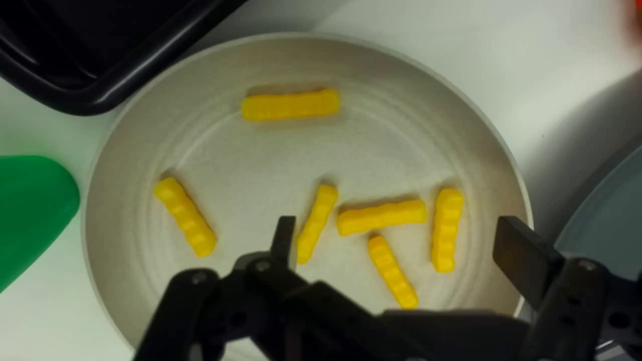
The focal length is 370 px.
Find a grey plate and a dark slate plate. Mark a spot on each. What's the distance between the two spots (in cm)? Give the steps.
Grey plate: pixel (266, 156), depth ≈ 22.2 cm
Dark slate plate: pixel (609, 215), depth ≈ 21.7 cm
Difference in the image plane ≈ 20.5 cm
Depth difference = 22.2 − 21.7 = 0.5 cm
Straight-line distance = √(difference in the image plane² + depth difference²) = √(20.5² + 0.5²) = 20.5 cm
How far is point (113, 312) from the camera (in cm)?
23.6
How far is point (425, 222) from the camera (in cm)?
23.1
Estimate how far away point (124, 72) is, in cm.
18.6
